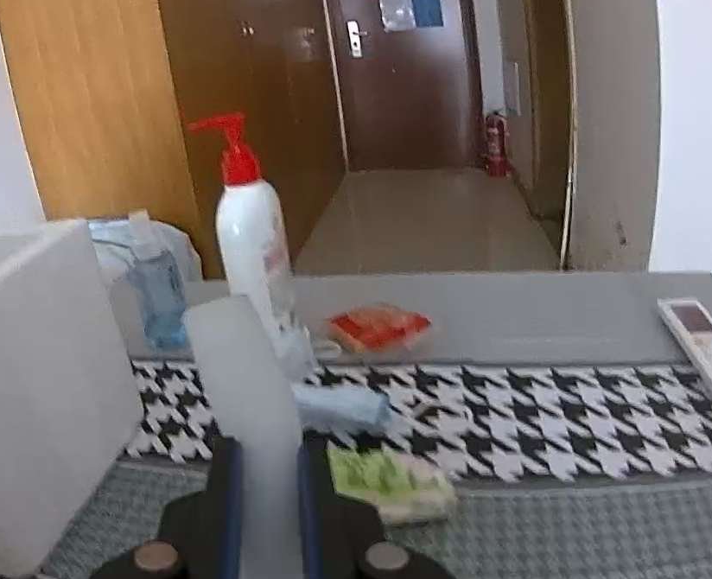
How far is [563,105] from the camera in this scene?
8.045ft

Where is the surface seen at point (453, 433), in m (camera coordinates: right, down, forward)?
(0.066, 0.093, 0.336)

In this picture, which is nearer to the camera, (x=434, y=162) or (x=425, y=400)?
(x=425, y=400)

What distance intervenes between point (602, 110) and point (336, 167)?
2240 mm

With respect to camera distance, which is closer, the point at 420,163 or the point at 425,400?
the point at 425,400

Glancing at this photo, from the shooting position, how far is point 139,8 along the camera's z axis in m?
1.22

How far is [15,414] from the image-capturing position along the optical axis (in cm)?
23.4

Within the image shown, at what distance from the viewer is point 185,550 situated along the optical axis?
0.07 meters

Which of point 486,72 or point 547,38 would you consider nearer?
point 547,38

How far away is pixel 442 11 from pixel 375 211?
1.59m

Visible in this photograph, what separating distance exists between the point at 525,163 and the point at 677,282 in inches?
103.08

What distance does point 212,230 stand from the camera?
159.4 cm

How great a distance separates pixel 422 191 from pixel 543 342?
3043 mm

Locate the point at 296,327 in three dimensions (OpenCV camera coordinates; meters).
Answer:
(-0.047, 0.030, 0.416)

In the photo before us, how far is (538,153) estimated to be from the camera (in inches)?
103.16

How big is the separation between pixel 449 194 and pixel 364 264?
1110 millimetres

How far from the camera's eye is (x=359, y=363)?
415mm

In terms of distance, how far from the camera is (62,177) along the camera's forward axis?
1.49 m

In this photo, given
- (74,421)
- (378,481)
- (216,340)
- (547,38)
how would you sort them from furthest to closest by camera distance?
(547,38) → (74,421) → (378,481) → (216,340)

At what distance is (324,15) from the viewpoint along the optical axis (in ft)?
11.06

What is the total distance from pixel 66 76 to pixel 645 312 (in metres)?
1.58

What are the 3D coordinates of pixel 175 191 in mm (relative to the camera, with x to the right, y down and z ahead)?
(-520, -293, 1472)

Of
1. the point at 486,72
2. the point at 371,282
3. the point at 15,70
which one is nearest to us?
the point at 371,282
